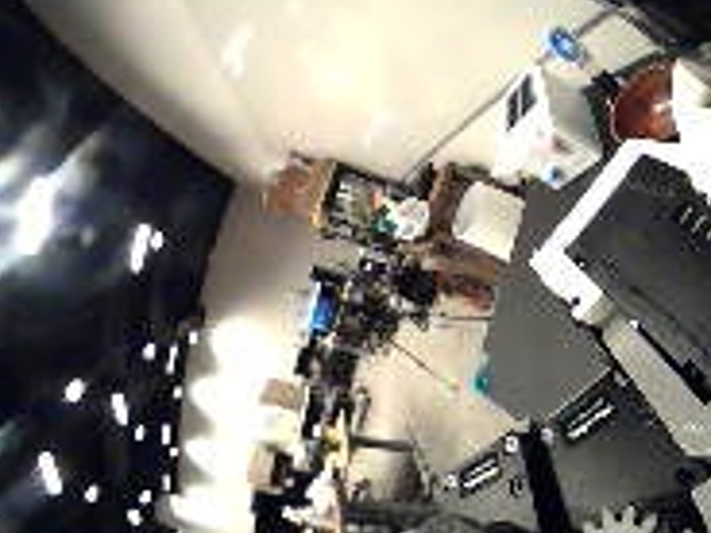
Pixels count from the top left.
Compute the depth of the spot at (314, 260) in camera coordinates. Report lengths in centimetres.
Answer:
595.1
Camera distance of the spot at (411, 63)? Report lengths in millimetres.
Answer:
895
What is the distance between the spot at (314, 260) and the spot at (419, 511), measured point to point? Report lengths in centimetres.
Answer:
482.5
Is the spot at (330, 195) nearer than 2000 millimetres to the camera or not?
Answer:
No
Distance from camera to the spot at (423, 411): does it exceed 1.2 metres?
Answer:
Yes
